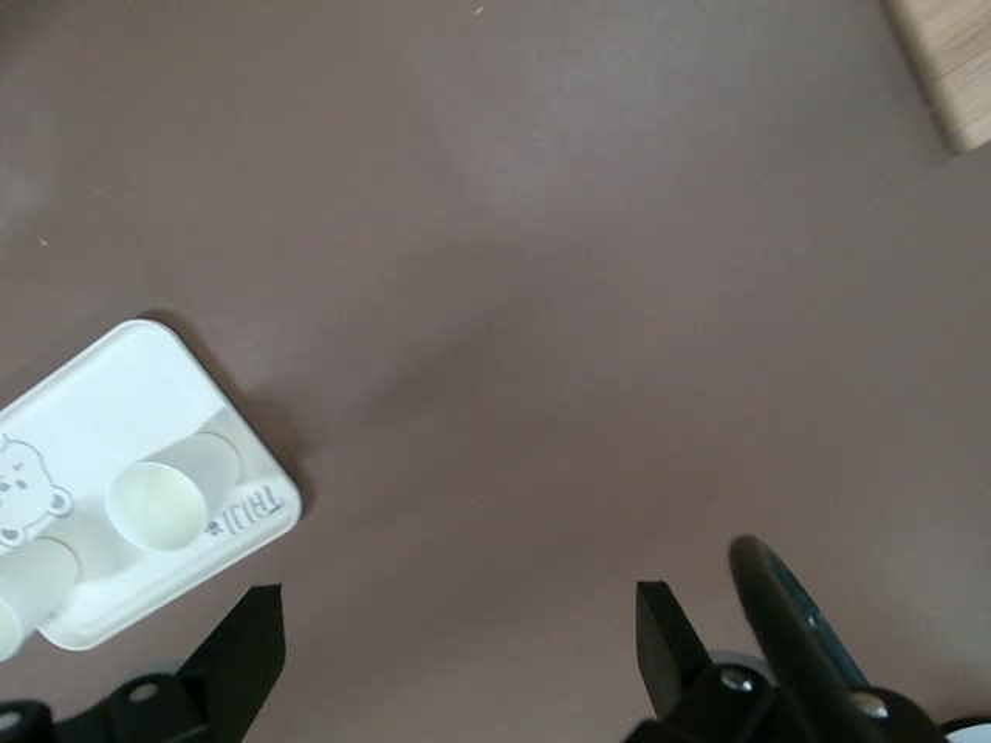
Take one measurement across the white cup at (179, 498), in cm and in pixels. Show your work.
True size: about 7.2 cm
Edges: (156, 453), (198, 536)
Size in pixels = sqrt((198 - 156)^2 + (536 - 453)^2) = 93 px
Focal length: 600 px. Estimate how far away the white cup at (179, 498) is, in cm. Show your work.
Distance from the camera = focal length * true size / size in pixels = 600 * 7.2 / 93 = 46.5 cm
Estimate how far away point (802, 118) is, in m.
0.42
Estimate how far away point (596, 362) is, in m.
0.48
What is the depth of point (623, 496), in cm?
51.1
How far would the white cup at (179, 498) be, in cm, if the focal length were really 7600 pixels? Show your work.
Distance from the camera = focal length * true size / size in pixels = 7600 * 7.2 / 93 = 588.4 cm
